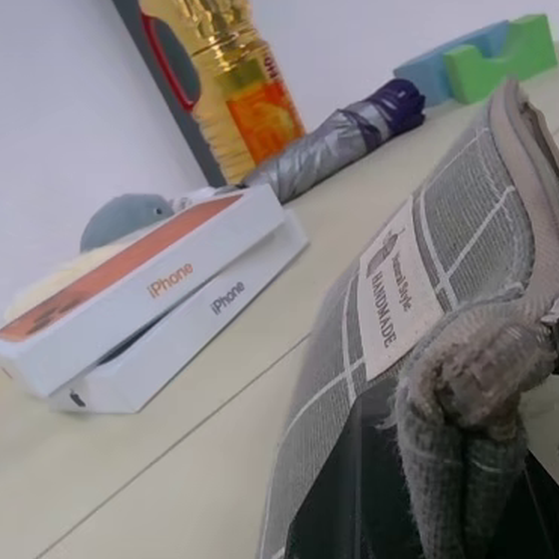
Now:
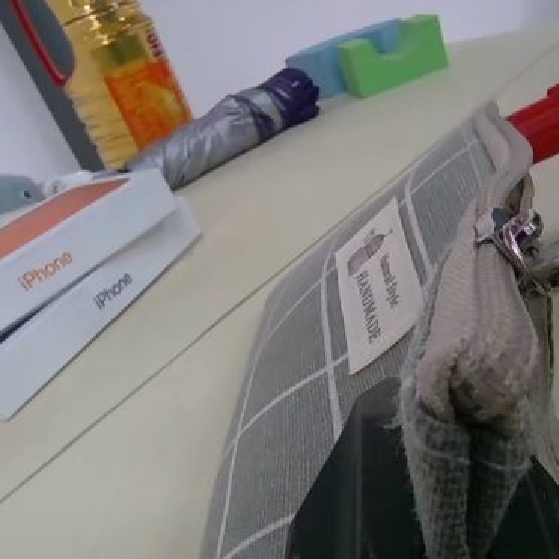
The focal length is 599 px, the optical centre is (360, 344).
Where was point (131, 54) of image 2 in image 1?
[250, 78]
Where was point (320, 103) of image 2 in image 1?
[426, 111]
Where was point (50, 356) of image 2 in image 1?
[173, 356]
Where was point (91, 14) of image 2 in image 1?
[215, 44]
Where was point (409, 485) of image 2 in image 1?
on the gripper
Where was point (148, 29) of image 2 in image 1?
[265, 53]
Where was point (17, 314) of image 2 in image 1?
[146, 318]
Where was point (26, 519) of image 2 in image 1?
[148, 497]
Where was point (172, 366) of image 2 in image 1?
[276, 367]
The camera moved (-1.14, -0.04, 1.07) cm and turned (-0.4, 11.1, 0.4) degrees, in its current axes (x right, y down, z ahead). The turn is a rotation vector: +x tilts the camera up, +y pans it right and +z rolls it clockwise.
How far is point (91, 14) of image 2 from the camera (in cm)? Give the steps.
Match in image 1: (215, 44)
Lens distortion: too large to triangulate
Depth by eye ~ 49.1 cm
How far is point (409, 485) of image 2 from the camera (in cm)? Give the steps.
Match in image 1: it moves with the camera, so can't triangulate
Depth by eye ~ 6.5 cm
